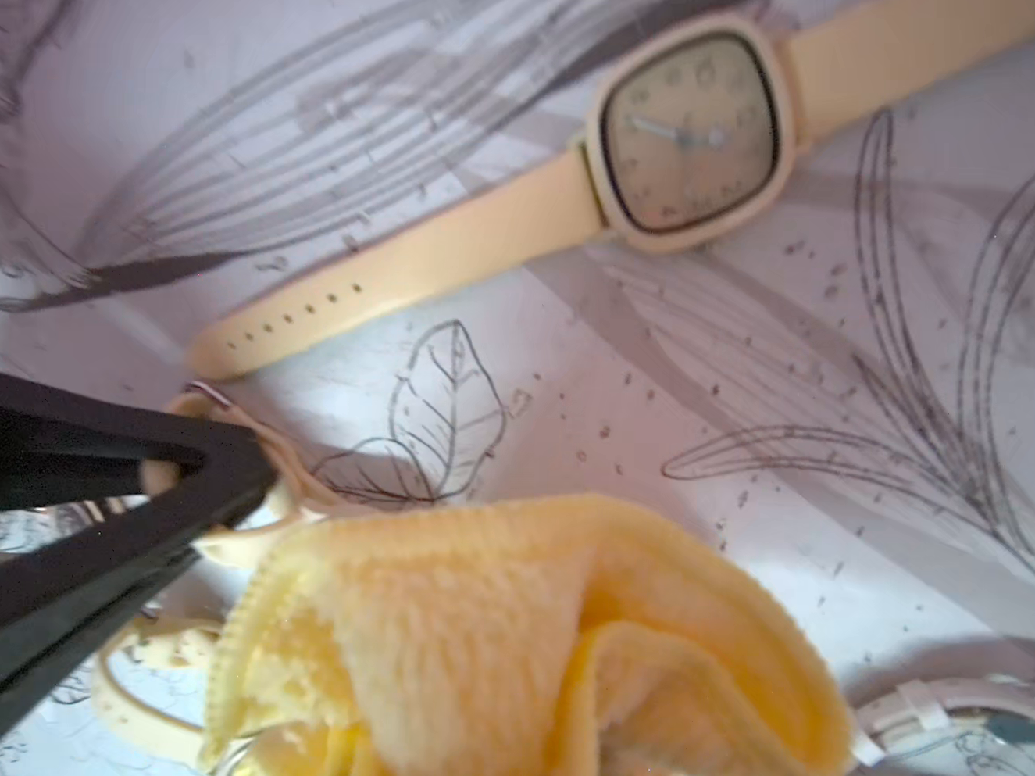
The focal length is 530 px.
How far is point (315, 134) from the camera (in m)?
0.122
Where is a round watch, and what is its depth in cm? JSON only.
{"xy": [711, 106], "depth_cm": 9.4}
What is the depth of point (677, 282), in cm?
10.8
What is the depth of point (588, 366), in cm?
11.7
